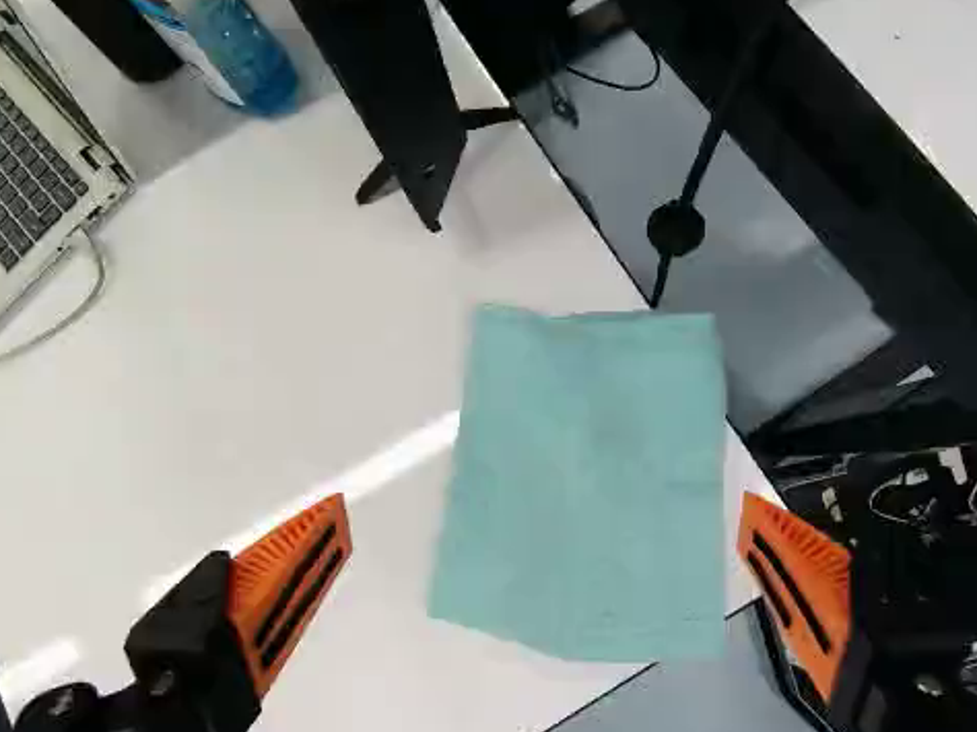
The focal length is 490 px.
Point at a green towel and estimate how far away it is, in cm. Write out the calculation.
Location: (584, 516)
Edge pixels: (574, 659), (588, 317)
Span in the image = √((588 - 574)² + (659 - 317)²) = 342 px
Real span ≈ 24.1 cm
Depth = focal length · real span / span in the image = 490 · 24.1 / 342 = 34.5 cm
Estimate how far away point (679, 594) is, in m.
0.33
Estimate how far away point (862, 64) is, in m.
0.23
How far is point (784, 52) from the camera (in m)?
0.25
